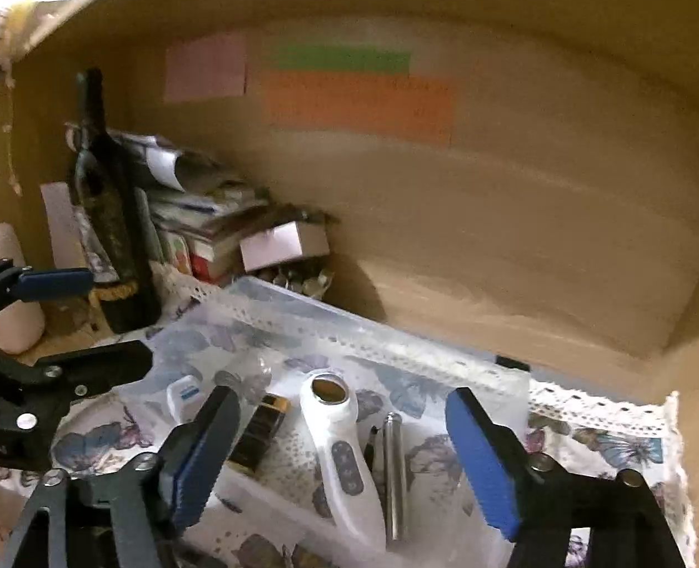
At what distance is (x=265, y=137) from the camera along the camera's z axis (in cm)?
36.7

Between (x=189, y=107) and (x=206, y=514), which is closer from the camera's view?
(x=206, y=514)

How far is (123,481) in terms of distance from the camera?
5.8cm

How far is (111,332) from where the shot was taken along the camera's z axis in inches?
13.08

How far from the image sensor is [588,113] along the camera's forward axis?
22.7 centimetres

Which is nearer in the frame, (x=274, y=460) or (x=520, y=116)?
(x=274, y=460)

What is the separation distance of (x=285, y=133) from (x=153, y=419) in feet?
1.046

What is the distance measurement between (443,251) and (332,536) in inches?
11.16

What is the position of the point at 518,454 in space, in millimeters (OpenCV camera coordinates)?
(45, 44, 74)

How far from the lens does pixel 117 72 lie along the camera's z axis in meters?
0.358

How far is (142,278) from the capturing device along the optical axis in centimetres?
32.4

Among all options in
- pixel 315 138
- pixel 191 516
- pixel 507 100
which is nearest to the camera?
pixel 191 516

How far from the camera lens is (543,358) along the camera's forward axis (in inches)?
13.73

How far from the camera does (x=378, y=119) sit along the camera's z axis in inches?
12.35

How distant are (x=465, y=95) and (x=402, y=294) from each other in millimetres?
227

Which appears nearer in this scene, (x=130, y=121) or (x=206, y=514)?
(x=206, y=514)

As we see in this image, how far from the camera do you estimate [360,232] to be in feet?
1.236

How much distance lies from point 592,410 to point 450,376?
0.158 metres

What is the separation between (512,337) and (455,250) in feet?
0.398

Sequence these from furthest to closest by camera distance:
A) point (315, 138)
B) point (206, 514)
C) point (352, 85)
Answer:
point (315, 138) > point (352, 85) > point (206, 514)

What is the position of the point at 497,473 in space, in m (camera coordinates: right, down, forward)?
(0.037, 0.047, 0.070)

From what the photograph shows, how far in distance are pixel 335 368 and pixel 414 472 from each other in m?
0.124

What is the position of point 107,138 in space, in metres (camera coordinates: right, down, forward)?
(-0.235, -0.149, 0.253)
